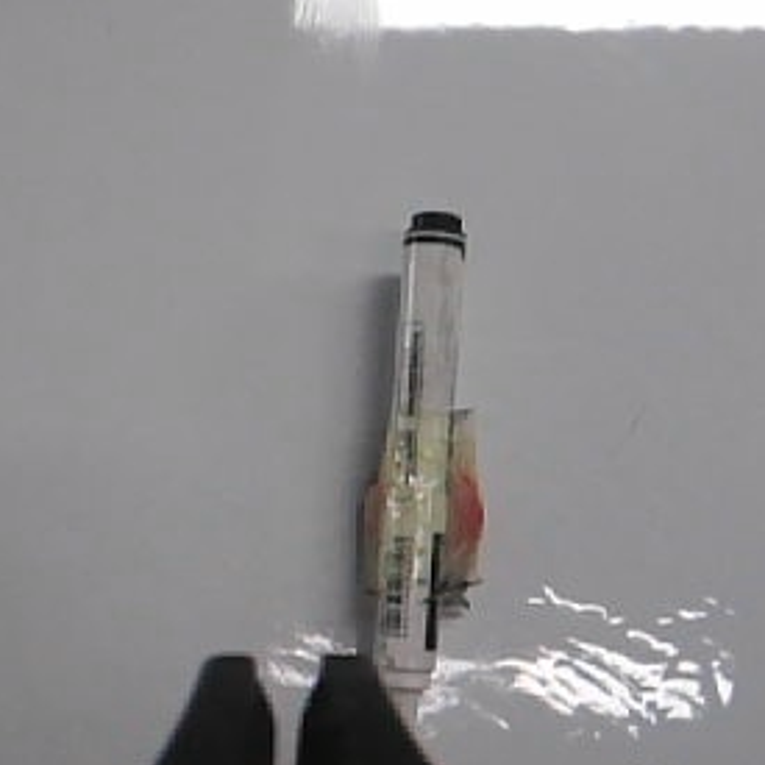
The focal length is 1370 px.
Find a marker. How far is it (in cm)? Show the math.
Position in the image: (421, 449)
Endpoints: (421, 212), (421, 696)
Apparent size = 696 - 212 = 484 px
Physical size ≈ 11.5 cm
Distance from the camera = focal length · physical size / apparent size = 1370 · 11.5 / 484 = 32.6 cm
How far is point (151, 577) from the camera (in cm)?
34.3
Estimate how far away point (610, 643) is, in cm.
34.7
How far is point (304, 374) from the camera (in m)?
0.353
